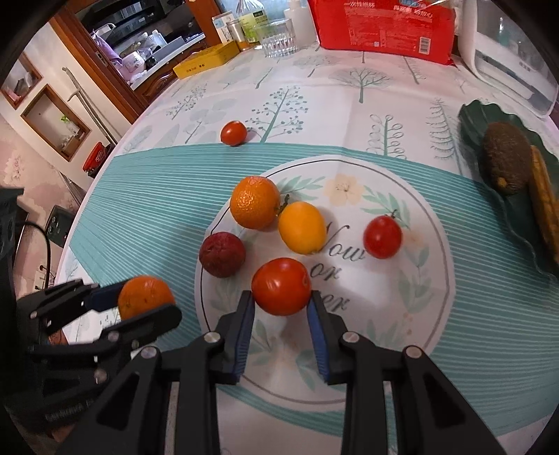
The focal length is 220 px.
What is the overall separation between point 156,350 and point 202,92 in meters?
0.446

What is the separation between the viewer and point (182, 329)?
0.511ft

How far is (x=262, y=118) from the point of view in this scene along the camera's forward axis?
23.3cm

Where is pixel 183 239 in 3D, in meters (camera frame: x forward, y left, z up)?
(0.191, 0.093, 0.001)

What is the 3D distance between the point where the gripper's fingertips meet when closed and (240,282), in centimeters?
4.3

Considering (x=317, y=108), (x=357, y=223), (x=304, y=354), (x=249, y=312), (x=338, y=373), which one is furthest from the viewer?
(x=317, y=108)

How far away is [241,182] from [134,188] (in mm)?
222

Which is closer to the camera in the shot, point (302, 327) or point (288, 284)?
point (288, 284)

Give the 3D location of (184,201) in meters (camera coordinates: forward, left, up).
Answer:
(0.212, 0.103, 0.042)

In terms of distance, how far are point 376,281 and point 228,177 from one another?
16.5 cm

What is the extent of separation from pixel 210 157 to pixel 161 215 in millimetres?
88

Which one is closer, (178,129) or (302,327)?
(302,327)

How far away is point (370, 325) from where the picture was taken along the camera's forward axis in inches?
4.84

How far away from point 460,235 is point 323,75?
29.1 cm

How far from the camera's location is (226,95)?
0.964 feet

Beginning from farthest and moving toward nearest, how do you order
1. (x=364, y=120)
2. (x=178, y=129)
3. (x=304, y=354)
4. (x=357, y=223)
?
1. (x=178, y=129)
2. (x=364, y=120)
3. (x=357, y=223)
4. (x=304, y=354)

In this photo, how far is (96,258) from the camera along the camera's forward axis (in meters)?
0.230

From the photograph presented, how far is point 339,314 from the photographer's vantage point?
132 mm

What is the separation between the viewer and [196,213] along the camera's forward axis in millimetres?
198

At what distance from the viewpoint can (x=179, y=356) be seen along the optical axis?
6.9cm

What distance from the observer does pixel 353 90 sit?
0.218m

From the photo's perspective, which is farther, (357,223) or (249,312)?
(357,223)

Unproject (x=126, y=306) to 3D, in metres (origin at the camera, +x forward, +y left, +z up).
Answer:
(0.108, 0.101, -0.043)

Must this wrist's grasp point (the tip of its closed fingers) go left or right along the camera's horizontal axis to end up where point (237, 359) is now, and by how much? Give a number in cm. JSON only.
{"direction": "left", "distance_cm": 1.7}

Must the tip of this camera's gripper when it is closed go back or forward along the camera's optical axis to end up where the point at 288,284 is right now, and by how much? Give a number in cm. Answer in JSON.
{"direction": "back", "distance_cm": 2.0}

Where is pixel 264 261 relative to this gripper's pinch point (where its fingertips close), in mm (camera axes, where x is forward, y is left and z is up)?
(30, 13, 21)

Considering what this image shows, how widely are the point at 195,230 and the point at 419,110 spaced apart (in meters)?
0.288
